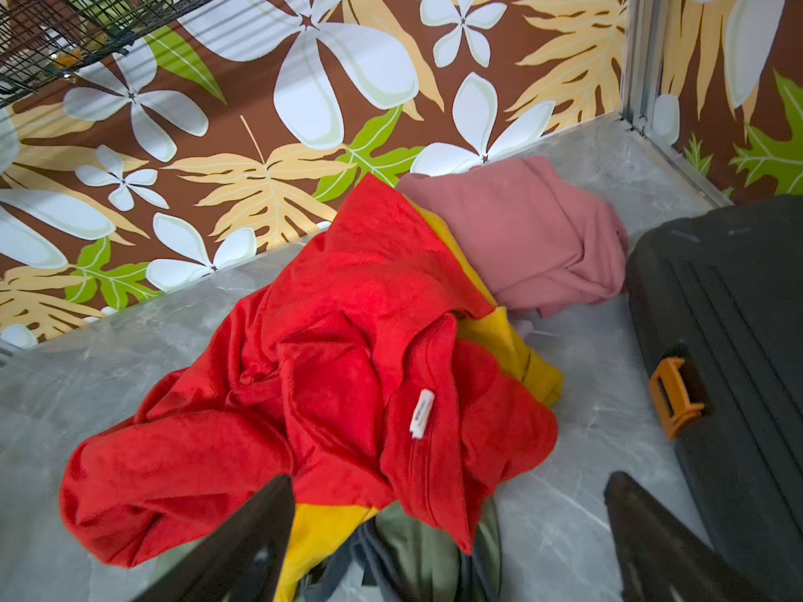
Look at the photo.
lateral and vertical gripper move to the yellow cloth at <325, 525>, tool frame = 3.3 inches left, 6.0 inches down
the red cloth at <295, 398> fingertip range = 6.0 inches
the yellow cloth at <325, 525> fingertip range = 7.7 inches
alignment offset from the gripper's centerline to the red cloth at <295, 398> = 3.7 inches left, 2.4 inches down
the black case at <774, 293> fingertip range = 9.4 inches
